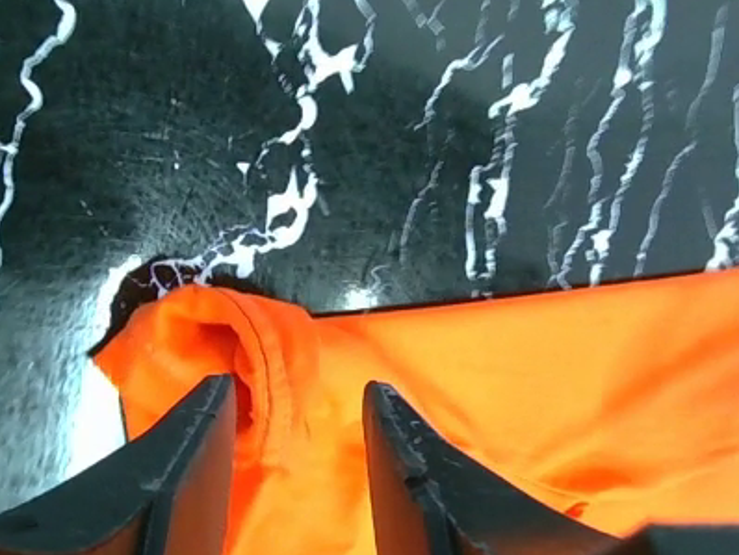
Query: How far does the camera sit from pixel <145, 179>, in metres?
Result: Close to 0.22 m.
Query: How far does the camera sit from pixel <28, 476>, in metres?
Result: Close to 0.21 m.
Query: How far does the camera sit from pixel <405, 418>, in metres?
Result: Close to 0.12 m.
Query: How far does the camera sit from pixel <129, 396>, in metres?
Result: Close to 0.22 m.
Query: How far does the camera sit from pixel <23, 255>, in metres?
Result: Close to 0.20 m.
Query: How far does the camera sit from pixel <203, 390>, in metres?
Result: Close to 0.13 m.
